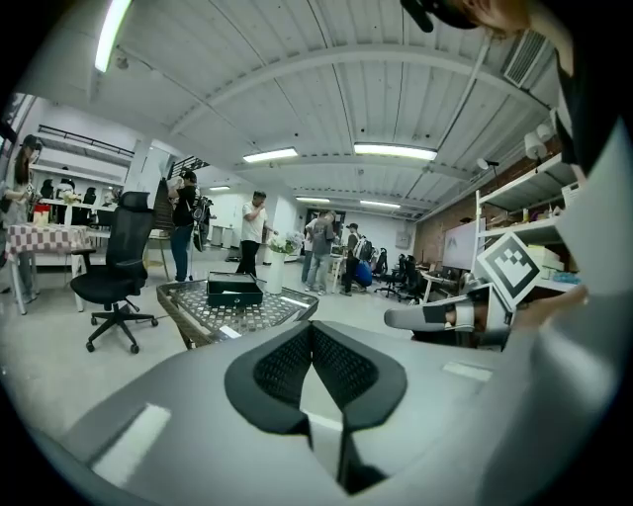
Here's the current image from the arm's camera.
Query: What's farther from the viewpoint: the surface at (319,241) or the surface at (355,207)?
Result: I think the surface at (355,207).
Query: The surface at (391,244) is how far from the camera? (Unit: feet)
Result: The camera is 15.7 feet from the surface at (391,244).
Query: Who's closer to the camera, the surface at (185,262) or the surface at (412,179)?
Result: The surface at (185,262) is nearer the lens.
Query: Depth of the surface at (394,228) from the viewer? (Unit: feet)
Result: 15.7 feet.
Query: what is distance between the surface at (355,207) and the surface at (391,244)
(Unit: feet)
Result: The distance is about 5.9 feet.
